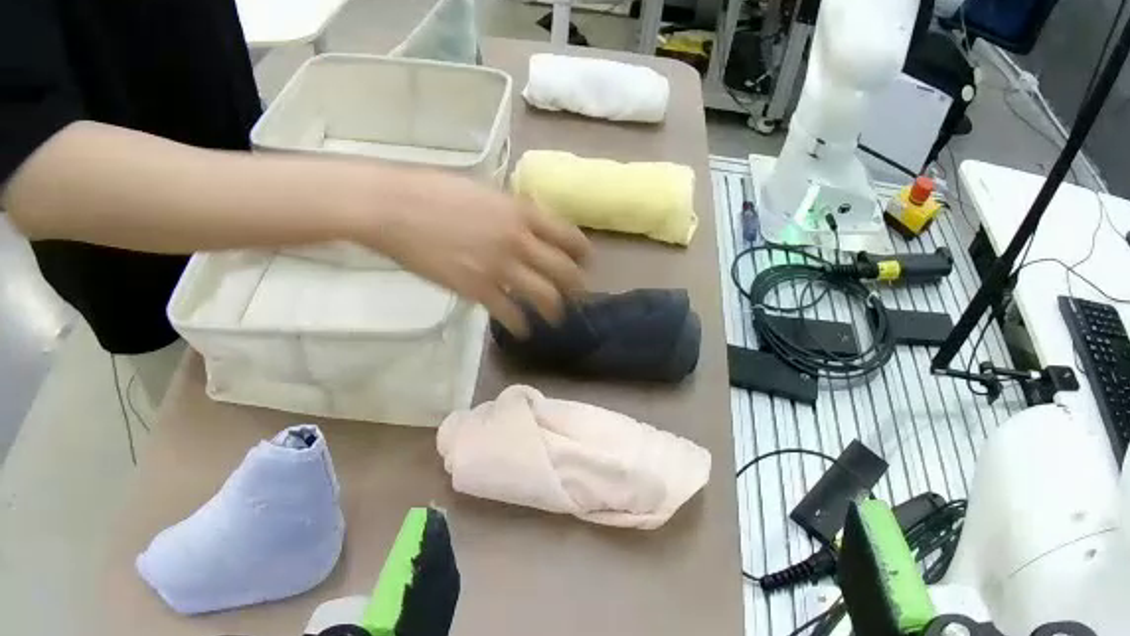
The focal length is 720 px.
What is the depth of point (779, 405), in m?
0.919
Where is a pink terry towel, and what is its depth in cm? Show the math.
Pixel: (589, 463)
Opposite edges: (441, 427), (700, 485)
Apparent size = sqrt((700 - 441)^2 + (485 - 427)^2) = 265 px
Actual size: about 23.7 cm
Depth = focal length * actual size / apparent size = 720 * 23.7 / 265 = 64.4 cm
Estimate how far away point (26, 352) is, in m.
1.461
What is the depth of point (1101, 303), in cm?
103.9
